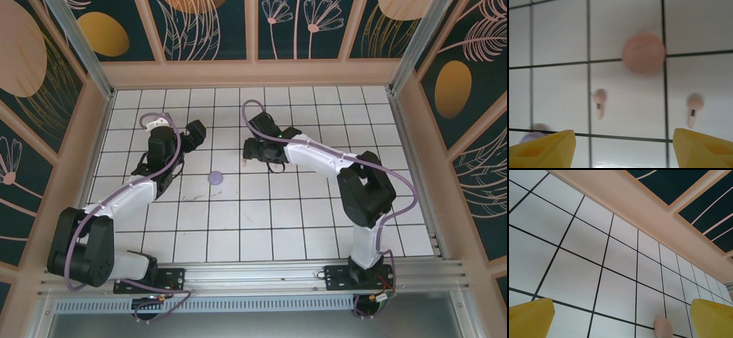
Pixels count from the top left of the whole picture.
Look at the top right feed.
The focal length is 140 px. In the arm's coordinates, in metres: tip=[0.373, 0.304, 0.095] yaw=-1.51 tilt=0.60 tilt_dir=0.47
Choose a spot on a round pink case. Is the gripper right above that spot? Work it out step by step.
Round pink case: at (643, 53)
Going straight down, the gripper lands at: (640, 117)
Gap right in the image ≈ 0.008 m
Gap up in the image ≈ 0.078 m
Image right, in the arm's axes = (cos(yaw), sin(yaw)) = (cos(-1.51), sin(-1.51)) = (0.061, -0.998)
Image up, in the arm's axes = (-sin(yaw), cos(yaw)) = (0.998, 0.061)
Move = gap right × image right + gap up × image up = 0.008 × (0.061, -0.998) + 0.078 × (0.998, 0.061) = (0.078, -0.003) m
Goal = tip + move = (0.373, 0.304) + (0.078, -0.003) = (0.451, 0.301) m
Distance to move = √(0.078² + (-0.003)²) = 0.078 m
Lined up (within 0.02 m)? 0.078 ≥ 0.02, so no
